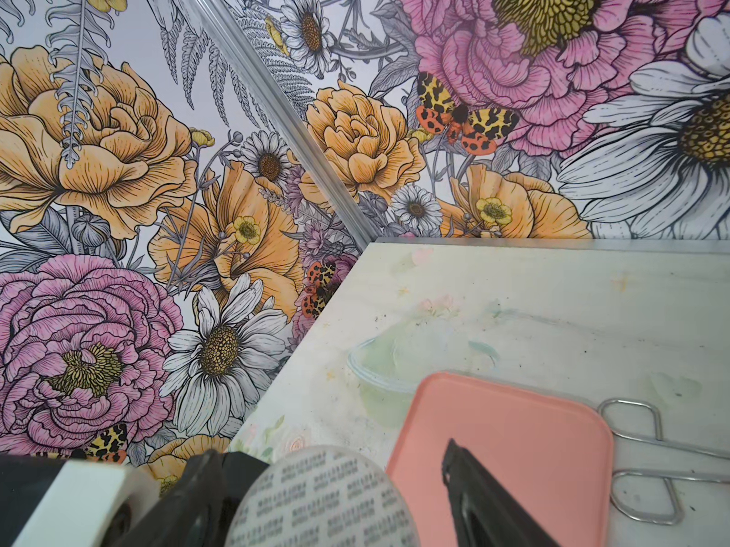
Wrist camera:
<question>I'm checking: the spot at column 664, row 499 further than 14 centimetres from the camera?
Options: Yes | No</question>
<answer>Yes</answer>
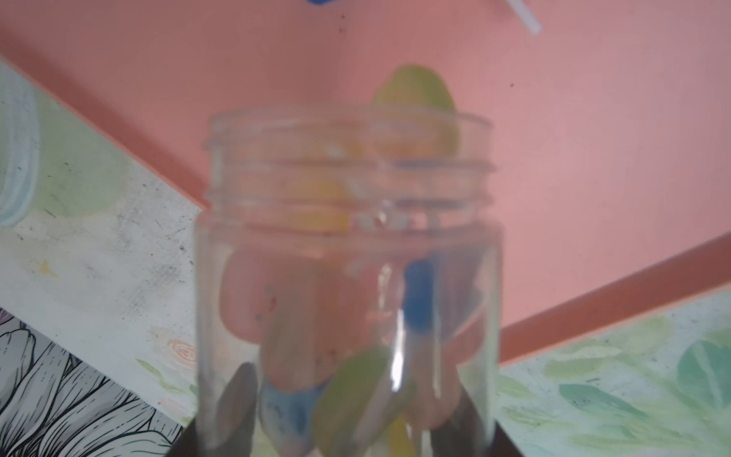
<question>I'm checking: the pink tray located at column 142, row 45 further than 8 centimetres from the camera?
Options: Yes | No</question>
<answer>Yes</answer>
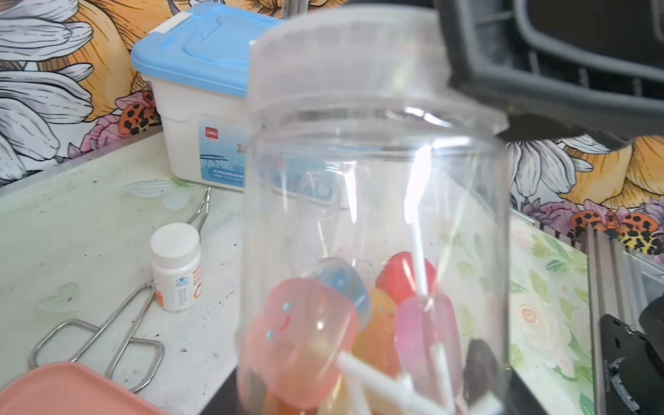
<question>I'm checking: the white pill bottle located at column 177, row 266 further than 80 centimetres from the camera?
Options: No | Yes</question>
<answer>No</answer>
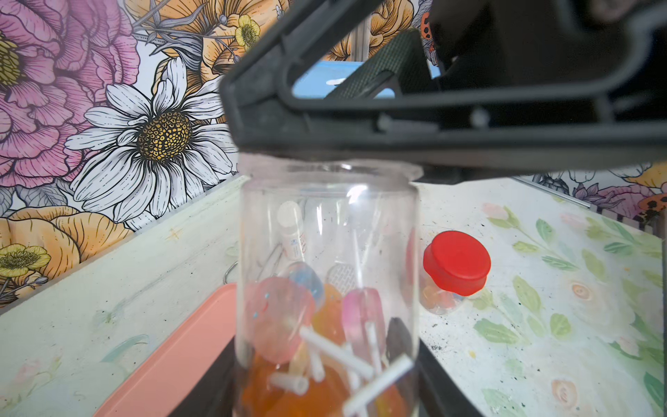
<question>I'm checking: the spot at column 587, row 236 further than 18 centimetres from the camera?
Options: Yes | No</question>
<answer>Yes</answer>
